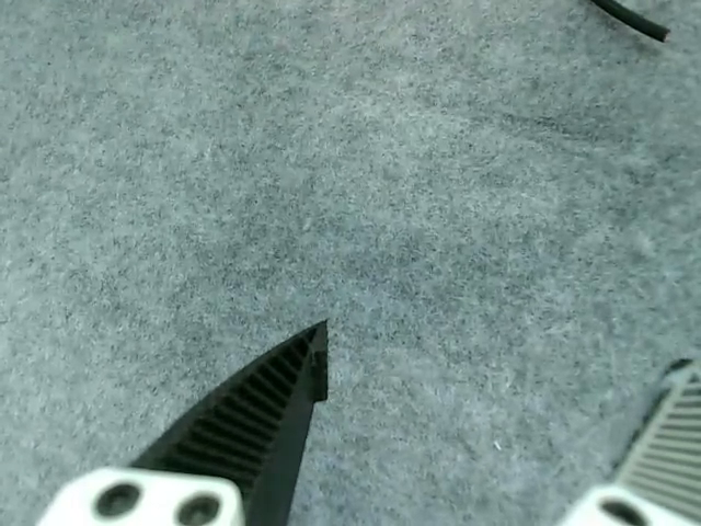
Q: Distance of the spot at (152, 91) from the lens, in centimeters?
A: That's 24.8 centimeters.
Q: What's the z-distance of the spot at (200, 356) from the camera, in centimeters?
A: I'd estimate 20.2 centimeters.
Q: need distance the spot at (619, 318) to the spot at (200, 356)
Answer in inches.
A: 6.1 inches or so.
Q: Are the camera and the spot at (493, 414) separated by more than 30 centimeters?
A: nope
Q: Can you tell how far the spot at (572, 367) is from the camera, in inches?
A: Looks like 6.3 inches.
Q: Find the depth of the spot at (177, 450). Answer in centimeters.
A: Somewhere near 8.4 centimeters.
